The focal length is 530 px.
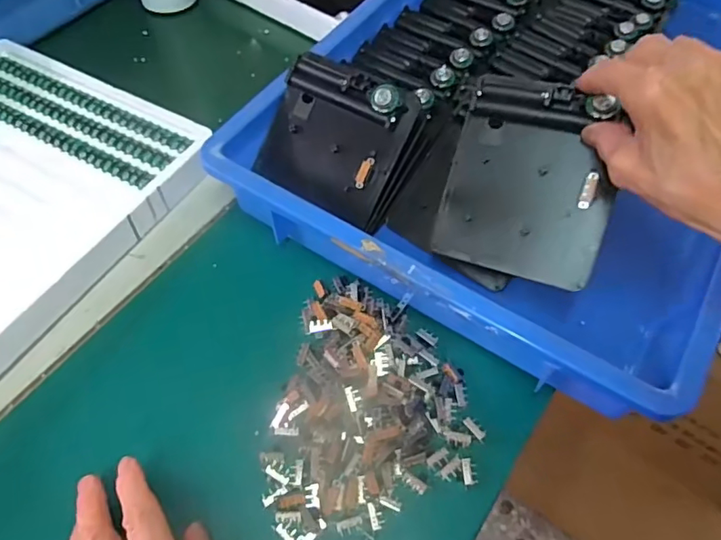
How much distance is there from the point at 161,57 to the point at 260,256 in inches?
15.08

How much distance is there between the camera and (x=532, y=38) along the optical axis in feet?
1.667

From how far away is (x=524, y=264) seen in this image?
37.5 centimetres

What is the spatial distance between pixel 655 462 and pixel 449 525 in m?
0.912

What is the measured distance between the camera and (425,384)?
364mm

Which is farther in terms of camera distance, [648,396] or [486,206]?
[486,206]

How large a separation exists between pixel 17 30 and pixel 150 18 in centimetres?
14.3

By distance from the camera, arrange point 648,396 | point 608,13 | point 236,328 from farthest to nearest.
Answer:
point 608,13 → point 236,328 → point 648,396

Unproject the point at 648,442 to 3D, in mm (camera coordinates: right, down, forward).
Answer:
(566, 340, 1048)

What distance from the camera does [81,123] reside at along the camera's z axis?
0.491 meters

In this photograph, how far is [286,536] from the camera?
0.318 metres

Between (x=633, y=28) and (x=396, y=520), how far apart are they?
1.619 ft

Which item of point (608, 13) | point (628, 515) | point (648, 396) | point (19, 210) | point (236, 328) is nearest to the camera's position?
point (648, 396)

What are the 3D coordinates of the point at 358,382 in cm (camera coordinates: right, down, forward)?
(-0.2, 7.7, 36.3)

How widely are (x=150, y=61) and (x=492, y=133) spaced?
484mm

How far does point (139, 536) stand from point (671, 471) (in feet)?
3.498

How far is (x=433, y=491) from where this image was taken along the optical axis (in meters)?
0.334

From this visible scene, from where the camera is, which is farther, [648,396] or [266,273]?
[266,273]

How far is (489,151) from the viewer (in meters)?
0.382

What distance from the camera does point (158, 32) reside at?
2.144 feet

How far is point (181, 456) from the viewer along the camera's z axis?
0.355 metres

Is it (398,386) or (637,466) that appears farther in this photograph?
(637,466)

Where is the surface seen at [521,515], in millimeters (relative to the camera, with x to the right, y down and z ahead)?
(311, 475, 1033)
